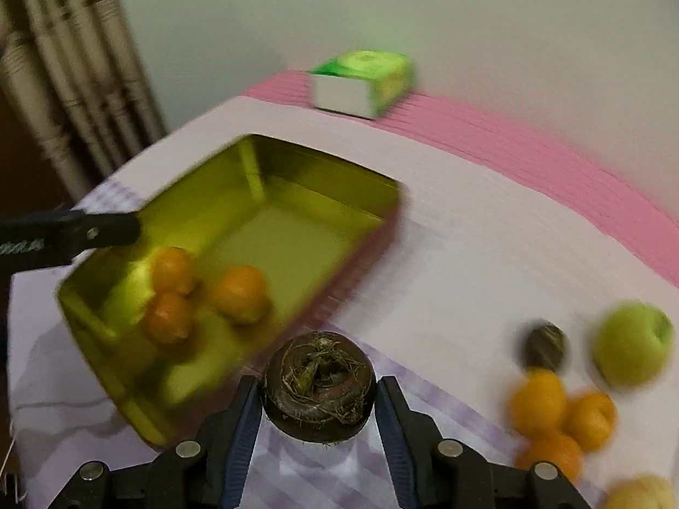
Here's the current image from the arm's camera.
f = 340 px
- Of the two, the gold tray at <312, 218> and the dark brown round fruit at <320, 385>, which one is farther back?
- The gold tray sits farther back.
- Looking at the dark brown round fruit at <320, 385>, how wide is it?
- That'd be about 3.9 centimetres.
